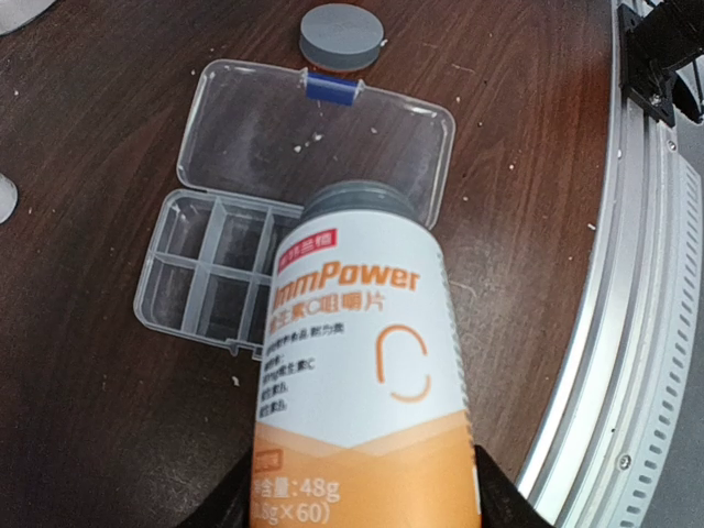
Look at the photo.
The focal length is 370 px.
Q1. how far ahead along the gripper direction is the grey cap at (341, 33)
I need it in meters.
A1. Roughly 0.169 m.

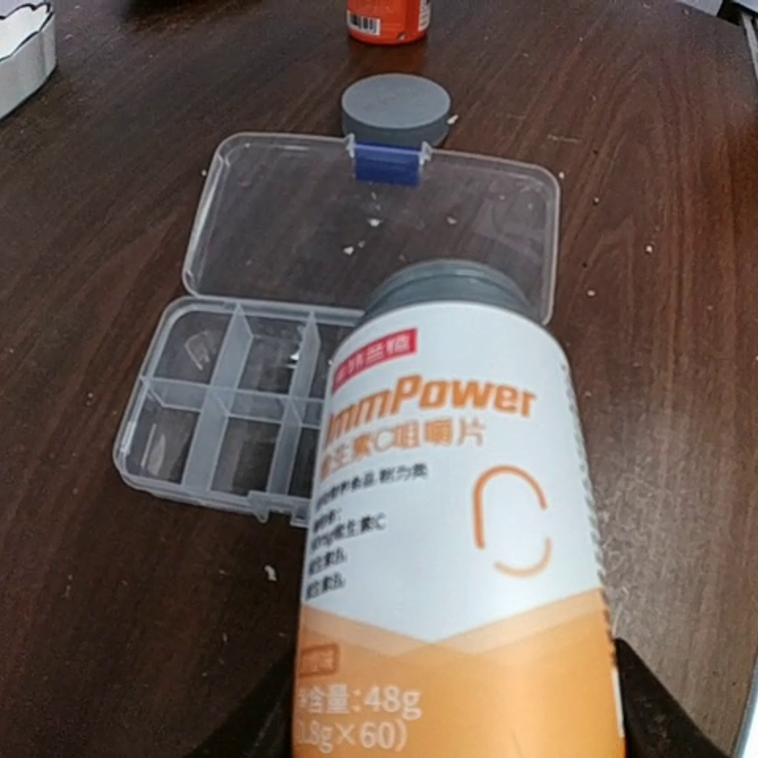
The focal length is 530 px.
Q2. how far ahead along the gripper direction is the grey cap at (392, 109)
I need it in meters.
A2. Roughly 0.188 m.

